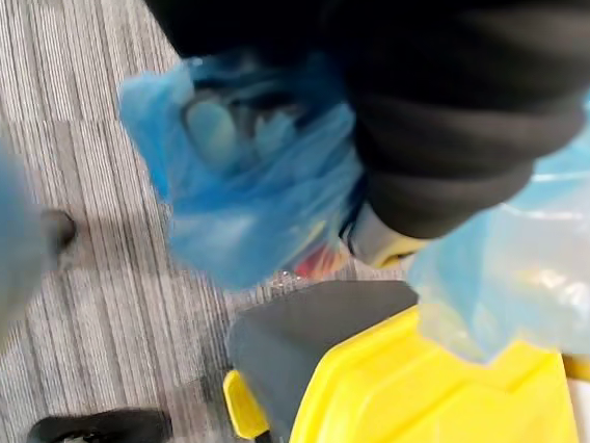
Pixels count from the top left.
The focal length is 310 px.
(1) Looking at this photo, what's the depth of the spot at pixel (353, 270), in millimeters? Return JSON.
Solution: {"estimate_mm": 692}
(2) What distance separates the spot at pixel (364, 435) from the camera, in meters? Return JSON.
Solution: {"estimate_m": 0.199}
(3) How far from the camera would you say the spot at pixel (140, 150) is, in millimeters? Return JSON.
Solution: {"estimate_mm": 94}
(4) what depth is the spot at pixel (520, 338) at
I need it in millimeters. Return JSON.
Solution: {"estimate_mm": 121}
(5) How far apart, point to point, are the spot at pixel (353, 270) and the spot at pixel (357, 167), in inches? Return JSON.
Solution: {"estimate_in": 25.1}
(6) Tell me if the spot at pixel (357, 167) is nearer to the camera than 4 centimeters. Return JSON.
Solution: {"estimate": false}
